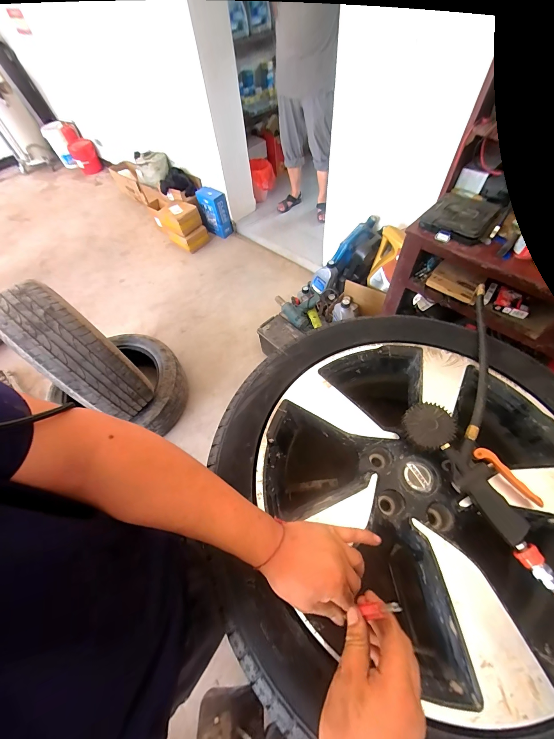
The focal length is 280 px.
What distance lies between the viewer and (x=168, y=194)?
2.17 meters

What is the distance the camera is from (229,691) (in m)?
0.77

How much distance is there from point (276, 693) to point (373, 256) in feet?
5.04

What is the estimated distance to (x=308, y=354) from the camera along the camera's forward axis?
0.54 metres

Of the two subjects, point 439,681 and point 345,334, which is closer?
point 439,681

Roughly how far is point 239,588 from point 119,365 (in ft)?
2.97

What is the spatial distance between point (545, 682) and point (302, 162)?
2.72 metres

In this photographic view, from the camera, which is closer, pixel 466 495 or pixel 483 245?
pixel 466 495

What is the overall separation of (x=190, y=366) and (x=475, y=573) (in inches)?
58.99

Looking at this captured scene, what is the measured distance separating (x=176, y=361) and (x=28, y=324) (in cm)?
64.3

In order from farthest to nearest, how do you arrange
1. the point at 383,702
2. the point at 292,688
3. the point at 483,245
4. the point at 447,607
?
the point at 483,245 > the point at 447,607 > the point at 292,688 > the point at 383,702

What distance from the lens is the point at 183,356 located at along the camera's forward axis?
1.64 m

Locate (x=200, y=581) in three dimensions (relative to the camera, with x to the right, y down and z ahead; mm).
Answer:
(-132, 366, 482)

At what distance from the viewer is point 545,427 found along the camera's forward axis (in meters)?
0.45

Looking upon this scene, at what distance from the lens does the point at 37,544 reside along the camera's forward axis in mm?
204

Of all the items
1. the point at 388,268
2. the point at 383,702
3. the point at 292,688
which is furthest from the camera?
the point at 388,268

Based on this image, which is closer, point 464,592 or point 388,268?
point 464,592

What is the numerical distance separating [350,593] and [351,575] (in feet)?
0.06

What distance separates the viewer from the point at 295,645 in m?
0.33

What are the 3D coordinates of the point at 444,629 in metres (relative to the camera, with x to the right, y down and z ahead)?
(0.203, 0.315, 0.339)

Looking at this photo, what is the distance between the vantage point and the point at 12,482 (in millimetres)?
205

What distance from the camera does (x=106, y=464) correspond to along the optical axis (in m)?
0.26

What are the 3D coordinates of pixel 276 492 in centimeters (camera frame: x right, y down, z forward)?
(-0.2, 19.3, 43.6)
